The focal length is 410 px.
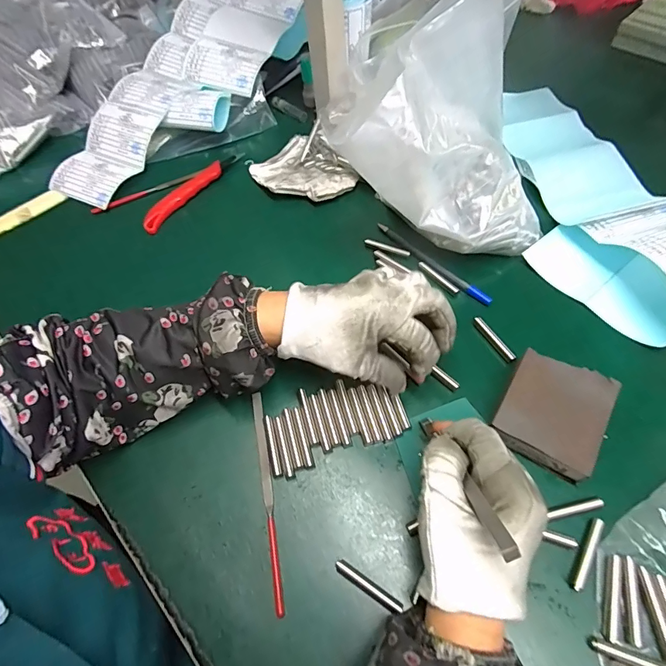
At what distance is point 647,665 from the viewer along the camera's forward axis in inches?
9.38

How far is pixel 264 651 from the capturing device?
10.14 inches

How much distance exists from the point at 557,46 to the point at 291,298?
0.701 meters

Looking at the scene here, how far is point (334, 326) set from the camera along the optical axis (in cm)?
28.2

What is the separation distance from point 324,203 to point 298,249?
6.1 cm

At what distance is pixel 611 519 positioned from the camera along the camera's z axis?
279 millimetres

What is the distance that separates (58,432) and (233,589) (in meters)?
0.157

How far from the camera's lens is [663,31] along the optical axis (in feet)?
1.843

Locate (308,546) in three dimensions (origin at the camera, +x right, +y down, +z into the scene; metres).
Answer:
(-0.017, 0.148, 0.286)

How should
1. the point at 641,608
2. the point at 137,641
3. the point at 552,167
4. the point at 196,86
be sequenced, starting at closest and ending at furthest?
the point at 137,641 < the point at 641,608 < the point at 552,167 < the point at 196,86

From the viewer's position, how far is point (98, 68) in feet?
1.864

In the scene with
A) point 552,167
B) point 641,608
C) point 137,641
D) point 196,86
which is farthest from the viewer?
point 196,86

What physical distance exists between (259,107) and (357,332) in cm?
39.8

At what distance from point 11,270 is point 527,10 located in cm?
85.1

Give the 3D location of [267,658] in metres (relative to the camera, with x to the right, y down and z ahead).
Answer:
(-0.041, 0.201, 0.255)

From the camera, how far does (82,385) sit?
0.283 m

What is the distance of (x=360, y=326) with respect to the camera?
0.281 m

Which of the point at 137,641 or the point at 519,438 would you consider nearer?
the point at 137,641

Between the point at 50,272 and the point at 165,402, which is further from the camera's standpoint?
the point at 50,272

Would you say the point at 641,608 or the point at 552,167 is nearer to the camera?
the point at 641,608

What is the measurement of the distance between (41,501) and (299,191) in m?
0.361

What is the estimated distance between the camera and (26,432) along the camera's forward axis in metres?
0.256

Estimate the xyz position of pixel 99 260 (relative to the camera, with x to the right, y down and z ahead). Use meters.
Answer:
(-0.279, -0.086, 0.493)
